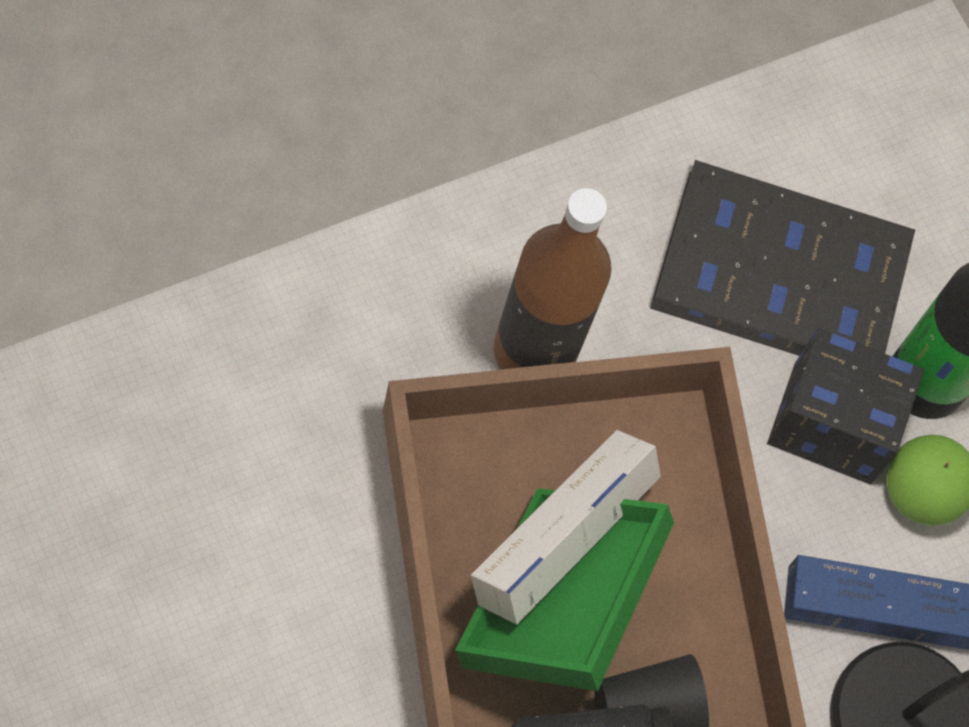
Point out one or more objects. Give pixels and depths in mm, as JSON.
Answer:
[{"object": "box", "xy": [845, 406], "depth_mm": 2007}]

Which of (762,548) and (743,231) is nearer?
(762,548)

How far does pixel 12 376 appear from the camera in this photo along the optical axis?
6.643 feet

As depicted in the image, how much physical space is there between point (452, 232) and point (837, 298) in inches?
13.92

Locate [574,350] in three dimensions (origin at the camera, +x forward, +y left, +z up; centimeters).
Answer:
(201.5, -7.8, 1.1)

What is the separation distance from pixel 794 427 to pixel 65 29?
1.276m

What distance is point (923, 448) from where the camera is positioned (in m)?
2.024

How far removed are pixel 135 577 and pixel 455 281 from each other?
39.2 cm

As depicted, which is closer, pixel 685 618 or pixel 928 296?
pixel 685 618

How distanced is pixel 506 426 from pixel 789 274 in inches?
11.68

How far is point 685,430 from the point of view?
2.074 metres

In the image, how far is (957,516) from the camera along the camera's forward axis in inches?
79.95

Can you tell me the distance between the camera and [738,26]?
9.919 feet

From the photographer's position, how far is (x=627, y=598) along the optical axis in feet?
6.248

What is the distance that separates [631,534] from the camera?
6.487 ft

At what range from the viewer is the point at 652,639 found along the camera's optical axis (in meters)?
2.001

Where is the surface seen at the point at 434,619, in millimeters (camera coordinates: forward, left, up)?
(1911, 41, -210)

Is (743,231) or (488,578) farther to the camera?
(743,231)
